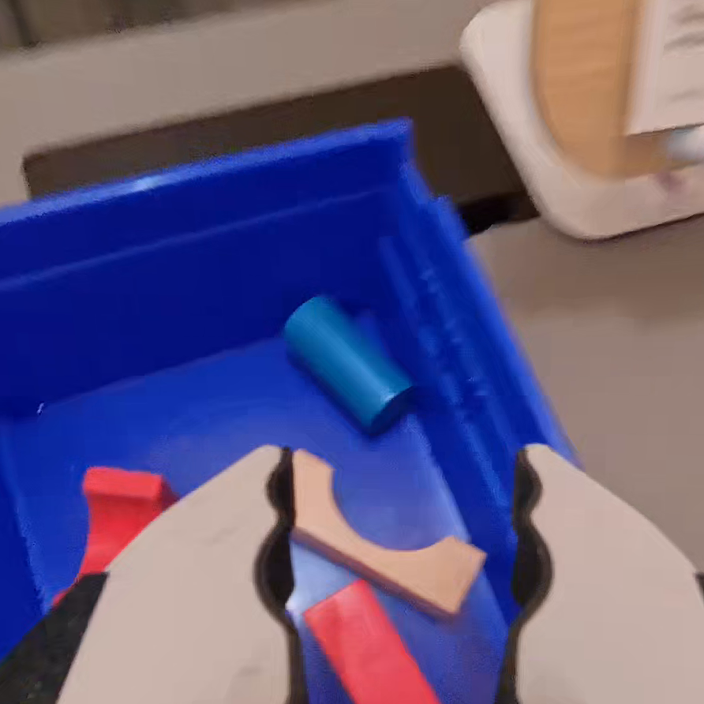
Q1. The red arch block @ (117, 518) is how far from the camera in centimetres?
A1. roughly 26.4 cm

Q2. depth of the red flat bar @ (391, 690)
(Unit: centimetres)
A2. roughly 23.4 cm

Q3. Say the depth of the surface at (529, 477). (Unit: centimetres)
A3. roughly 11.3 cm

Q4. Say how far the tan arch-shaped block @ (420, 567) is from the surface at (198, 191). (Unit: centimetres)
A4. roughly 16.1 cm

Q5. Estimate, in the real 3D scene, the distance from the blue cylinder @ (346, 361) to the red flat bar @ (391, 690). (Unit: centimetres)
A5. roughly 14.3 cm

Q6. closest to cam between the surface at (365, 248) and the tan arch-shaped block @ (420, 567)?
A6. the tan arch-shaped block @ (420, 567)

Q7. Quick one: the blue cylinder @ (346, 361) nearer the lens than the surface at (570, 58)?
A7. no

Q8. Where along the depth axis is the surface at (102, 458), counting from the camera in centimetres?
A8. roughly 29.4 cm

